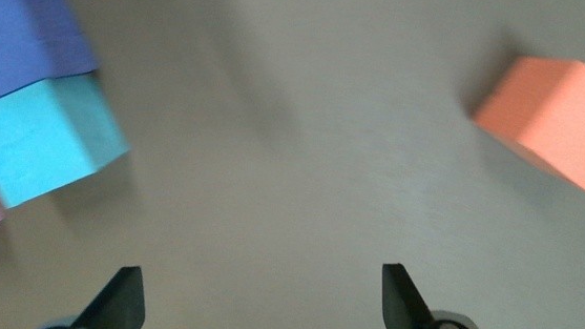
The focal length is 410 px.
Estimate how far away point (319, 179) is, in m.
0.31
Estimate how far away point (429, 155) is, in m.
0.31
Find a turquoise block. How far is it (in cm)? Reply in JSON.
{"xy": [50, 132], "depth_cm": 23.3}
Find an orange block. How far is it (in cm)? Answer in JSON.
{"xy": [555, 111], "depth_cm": 24.5}
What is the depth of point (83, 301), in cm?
31.8
